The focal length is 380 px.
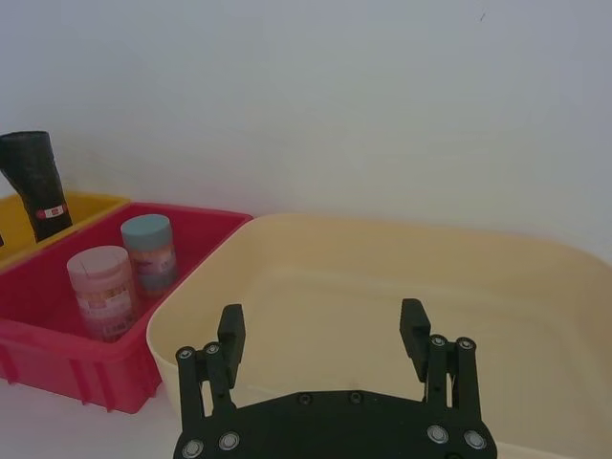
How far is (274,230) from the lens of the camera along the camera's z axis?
434 millimetres

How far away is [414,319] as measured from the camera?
0.521 ft

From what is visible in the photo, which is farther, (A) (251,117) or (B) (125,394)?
(A) (251,117)

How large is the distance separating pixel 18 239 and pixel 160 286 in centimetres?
27.7

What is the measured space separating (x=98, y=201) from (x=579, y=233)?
0.577 metres

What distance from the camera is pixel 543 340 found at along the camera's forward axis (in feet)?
1.095

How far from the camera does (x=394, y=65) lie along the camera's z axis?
364 mm

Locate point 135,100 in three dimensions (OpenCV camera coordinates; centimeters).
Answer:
(-21.1, -15.7, 45.6)

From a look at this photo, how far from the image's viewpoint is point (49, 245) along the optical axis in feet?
1.251

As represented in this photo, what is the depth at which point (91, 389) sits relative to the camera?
0.279m

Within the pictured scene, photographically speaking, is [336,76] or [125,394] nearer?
[125,394]

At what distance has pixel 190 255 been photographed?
482 mm

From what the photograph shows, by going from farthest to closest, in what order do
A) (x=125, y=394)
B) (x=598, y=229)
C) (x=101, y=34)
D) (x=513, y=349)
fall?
(x=101, y=34)
(x=598, y=229)
(x=513, y=349)
(x=125, y=394)

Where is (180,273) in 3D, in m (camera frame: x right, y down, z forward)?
(-0.148, 0.052, 0.436)

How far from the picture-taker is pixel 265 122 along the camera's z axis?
423 millimetres

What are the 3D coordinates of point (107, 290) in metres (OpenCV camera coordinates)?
(-0.171, 0.052, 0.319)

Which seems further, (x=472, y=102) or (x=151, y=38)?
(x=151, y=38)

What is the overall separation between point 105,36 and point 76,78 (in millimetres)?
71

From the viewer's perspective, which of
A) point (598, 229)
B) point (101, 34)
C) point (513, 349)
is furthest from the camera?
point (101, 34)

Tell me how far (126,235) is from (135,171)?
15.3cm

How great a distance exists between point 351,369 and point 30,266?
315 mm

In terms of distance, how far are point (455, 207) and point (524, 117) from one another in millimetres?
106

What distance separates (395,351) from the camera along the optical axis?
0.335 metres
